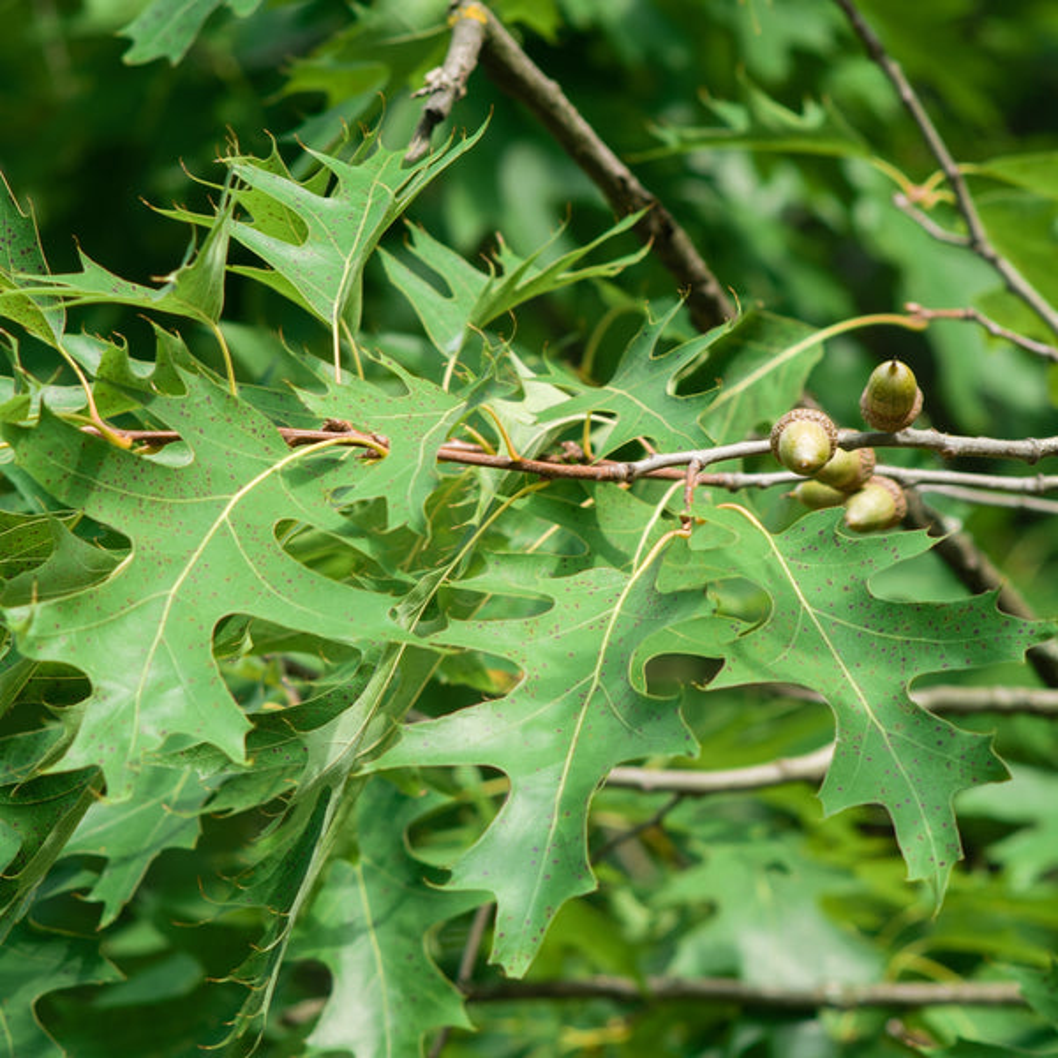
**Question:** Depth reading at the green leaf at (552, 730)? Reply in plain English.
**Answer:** By my estimate, the green leaf at (552, 730) is 43.8 cm from the camera.

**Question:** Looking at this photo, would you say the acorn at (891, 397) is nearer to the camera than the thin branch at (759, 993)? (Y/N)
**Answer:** Y.

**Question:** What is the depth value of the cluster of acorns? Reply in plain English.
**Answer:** The cluster of acorns appears at a camera distance of 50.9 cm.

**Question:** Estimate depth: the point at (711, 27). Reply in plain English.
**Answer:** From the lens, the point at (711, 27) is about 93.1 cm away.

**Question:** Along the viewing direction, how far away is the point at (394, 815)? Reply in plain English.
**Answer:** The point at (394, 815) is at a depth of 56.9 cm.

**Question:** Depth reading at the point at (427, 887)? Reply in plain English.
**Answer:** The point at (427, 887) lies at roughly 55.3 cm from the camera.

